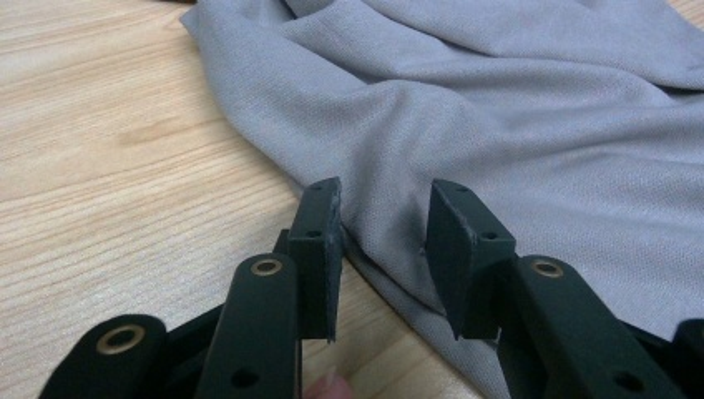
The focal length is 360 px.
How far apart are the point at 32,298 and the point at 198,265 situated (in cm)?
4.3

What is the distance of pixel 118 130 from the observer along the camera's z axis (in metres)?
0.13

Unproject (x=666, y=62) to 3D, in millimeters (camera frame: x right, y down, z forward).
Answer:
(152, -66, 172)

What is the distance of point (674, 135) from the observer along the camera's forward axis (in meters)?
0.14

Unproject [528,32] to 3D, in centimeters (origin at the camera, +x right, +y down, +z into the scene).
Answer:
(8.6, -8.0, 17.2)

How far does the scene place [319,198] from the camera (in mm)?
86

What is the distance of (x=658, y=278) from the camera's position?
0.10 metres

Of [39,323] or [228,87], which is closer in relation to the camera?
[39,323]

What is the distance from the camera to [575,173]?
123 mm

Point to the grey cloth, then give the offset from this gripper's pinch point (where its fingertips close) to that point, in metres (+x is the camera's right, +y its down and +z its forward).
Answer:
(532, 125), offset (0.055, -0.033, 0.018)

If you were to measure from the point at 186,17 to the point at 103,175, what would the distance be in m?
0.08

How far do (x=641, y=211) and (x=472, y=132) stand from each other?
6.1 cm

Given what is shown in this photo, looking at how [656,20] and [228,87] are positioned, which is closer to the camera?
[228,87]

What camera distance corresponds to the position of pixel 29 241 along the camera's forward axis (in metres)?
0.10

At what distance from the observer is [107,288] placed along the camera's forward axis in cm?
9.9

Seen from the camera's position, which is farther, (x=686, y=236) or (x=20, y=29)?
(x=20, y=29)

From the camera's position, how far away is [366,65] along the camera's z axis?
14.1cm

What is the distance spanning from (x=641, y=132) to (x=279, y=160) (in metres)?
0.14
